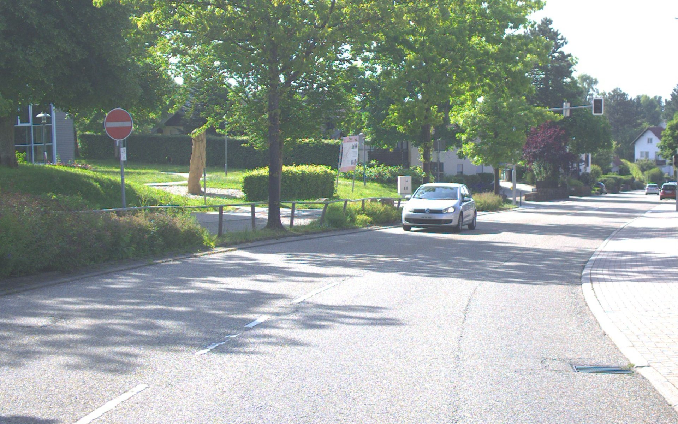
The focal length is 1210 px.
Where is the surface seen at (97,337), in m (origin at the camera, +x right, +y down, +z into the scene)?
(-2.29, 1.23, 11.57)

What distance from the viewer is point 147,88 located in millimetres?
42102

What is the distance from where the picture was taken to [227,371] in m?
9.73

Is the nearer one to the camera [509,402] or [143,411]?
[143,411]

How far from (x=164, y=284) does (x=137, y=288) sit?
60cm

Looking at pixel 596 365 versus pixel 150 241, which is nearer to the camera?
pixel 596 365

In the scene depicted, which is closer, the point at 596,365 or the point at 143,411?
the point at 143,411

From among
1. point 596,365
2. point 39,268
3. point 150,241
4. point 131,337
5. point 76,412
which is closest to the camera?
point 76,412

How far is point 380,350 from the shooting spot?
36.1 feet

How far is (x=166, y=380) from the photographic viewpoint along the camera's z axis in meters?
9.24

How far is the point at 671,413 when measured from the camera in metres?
8.34

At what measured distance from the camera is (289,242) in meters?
27.5

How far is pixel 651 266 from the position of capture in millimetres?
22168

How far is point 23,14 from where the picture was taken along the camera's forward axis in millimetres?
39557

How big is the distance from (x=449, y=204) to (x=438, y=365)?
26.1 m

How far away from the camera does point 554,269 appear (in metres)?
21.8

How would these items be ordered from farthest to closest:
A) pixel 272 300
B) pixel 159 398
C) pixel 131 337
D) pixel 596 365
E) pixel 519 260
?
pixel 519 260 → pixel 272 300 → pixel 131 337 → pixel 596 365 → pixel 159 398

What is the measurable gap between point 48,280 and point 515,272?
811 cm

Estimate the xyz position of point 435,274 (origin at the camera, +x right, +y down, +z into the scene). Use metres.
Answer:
(1.61, 1.09, 19.76)

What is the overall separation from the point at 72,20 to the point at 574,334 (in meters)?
30.9

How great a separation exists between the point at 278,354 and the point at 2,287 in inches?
245

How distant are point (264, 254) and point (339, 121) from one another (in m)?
25.7

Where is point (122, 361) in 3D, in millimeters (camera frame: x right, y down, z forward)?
(-1806, 1285, 10211)
